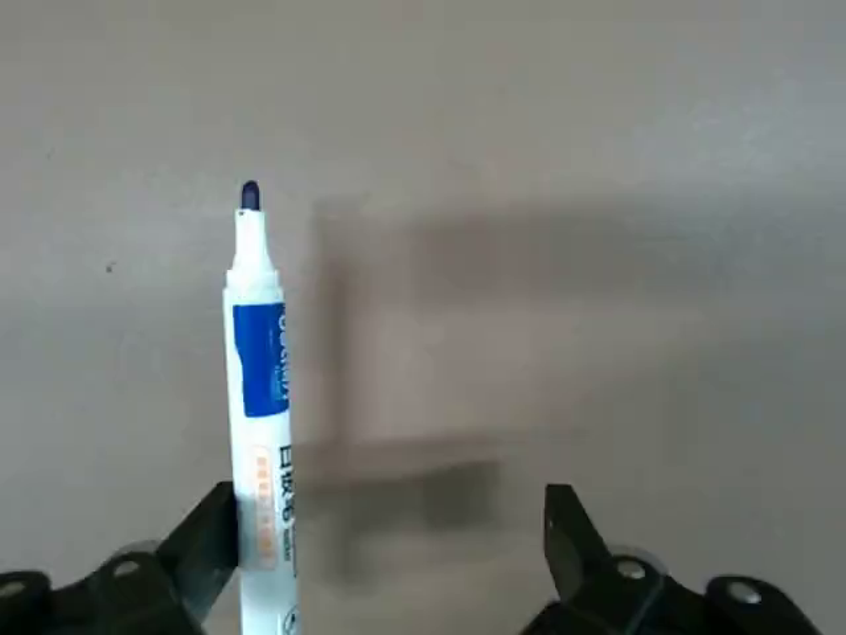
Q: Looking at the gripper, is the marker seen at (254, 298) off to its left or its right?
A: My answer: left.
